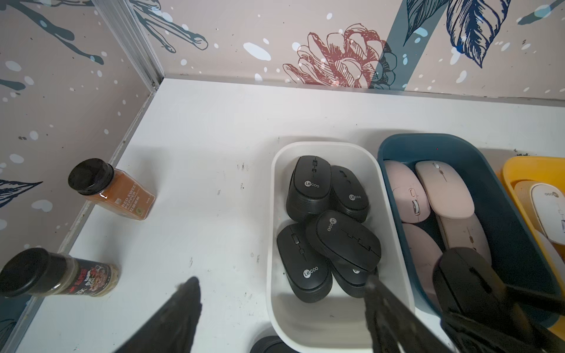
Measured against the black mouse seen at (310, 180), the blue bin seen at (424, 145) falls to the right in the image.
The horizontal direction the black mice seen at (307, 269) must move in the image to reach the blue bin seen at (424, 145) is right.
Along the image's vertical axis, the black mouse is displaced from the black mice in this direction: up.
